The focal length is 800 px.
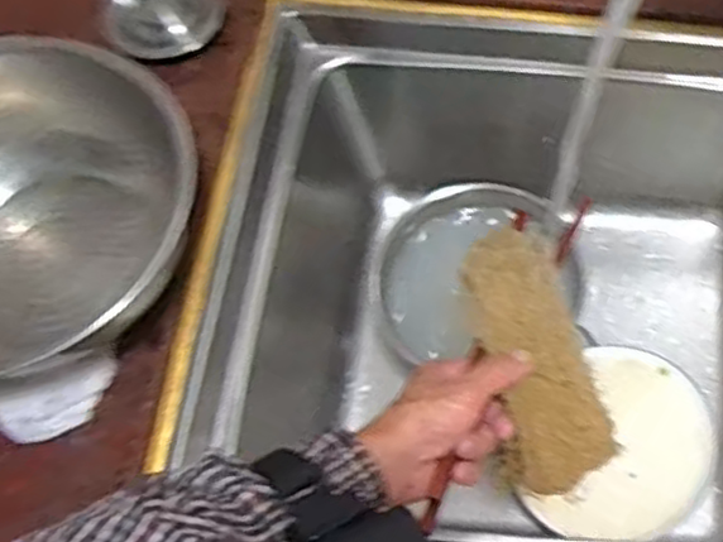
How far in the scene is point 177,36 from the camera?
68.6 cm

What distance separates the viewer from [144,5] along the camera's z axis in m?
0.699

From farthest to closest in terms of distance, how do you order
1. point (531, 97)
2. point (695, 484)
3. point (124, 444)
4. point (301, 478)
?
1. point (531, 97)
2. point (695, 484)
3. point (124, 444)
4. point (301, 478)

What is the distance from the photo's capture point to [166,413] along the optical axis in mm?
576

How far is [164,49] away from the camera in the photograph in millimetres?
684

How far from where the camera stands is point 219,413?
59.0 centimetres

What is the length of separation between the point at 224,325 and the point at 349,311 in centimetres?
24.0

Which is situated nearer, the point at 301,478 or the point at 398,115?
the point at 301,478

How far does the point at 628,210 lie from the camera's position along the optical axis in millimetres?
812

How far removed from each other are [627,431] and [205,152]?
0.404 m

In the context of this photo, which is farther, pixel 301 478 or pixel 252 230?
pixel 252 230

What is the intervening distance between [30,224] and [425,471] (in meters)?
0.364

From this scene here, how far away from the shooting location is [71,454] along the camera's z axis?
56.9cm

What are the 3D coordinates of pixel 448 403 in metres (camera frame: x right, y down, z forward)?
(0.049, 0.074, 0.446)

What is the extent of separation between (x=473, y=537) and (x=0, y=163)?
0.423 meters

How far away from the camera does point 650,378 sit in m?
0.673

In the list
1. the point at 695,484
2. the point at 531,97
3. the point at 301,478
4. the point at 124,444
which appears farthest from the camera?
the point at 531,97

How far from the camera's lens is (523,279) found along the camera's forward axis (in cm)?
49.1

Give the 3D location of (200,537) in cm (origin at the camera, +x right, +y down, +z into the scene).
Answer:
(-7.0, 12.3, 38.8)

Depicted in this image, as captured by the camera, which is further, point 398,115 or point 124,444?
point 398,115

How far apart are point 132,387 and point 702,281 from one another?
20.78 inches

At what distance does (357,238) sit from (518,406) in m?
0.383

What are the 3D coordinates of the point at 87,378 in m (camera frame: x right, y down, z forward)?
(-0.168, 0.073, 0.581)
